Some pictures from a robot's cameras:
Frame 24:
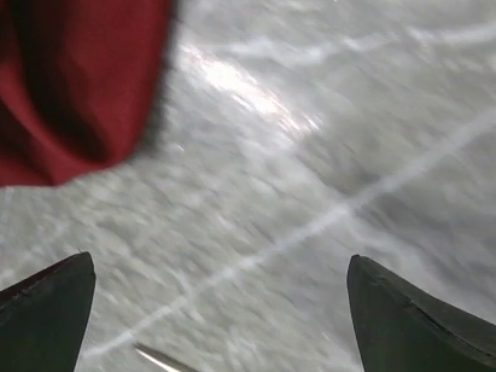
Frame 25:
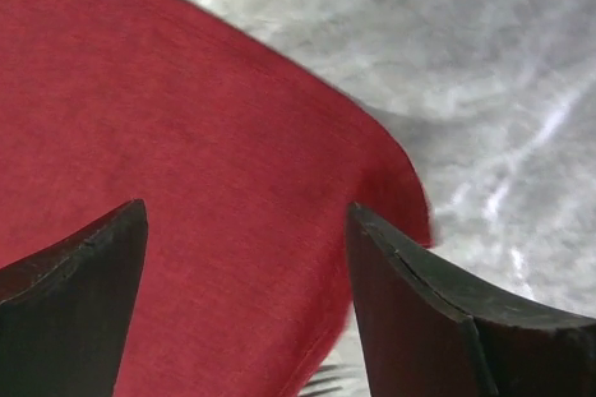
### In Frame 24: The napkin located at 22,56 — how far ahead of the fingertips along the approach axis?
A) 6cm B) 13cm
B

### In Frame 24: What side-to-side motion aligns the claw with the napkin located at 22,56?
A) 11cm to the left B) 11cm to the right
A

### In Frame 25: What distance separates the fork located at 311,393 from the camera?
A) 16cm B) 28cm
B

